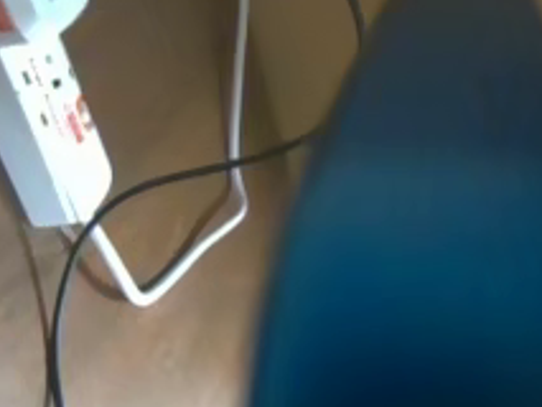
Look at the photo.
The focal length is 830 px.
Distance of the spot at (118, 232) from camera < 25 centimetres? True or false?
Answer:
false
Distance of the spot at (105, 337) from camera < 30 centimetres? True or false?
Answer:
false
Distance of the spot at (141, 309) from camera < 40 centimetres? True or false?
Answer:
false
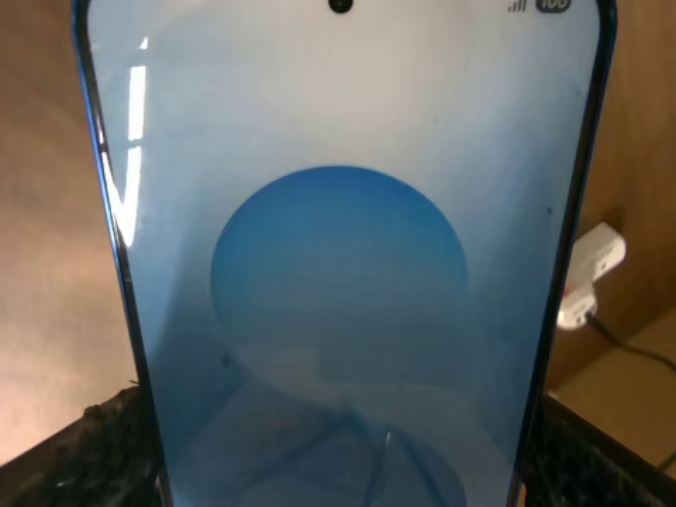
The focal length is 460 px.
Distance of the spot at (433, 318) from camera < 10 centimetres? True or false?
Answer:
true
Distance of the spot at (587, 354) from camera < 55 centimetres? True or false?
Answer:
false
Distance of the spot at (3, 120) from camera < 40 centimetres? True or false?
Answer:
true
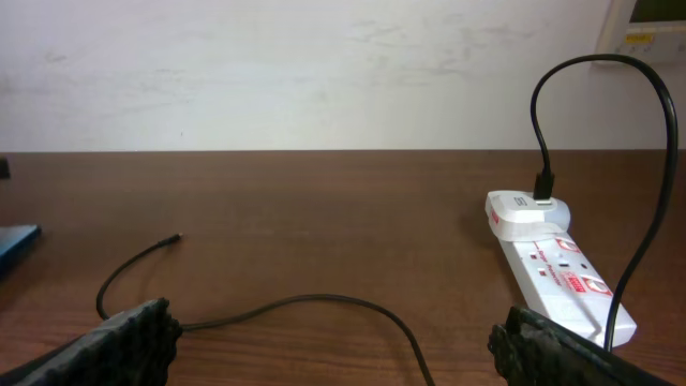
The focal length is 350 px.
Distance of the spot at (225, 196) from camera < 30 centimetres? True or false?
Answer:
false
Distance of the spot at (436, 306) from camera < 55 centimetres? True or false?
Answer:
true
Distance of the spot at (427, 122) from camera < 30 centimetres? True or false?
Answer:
false
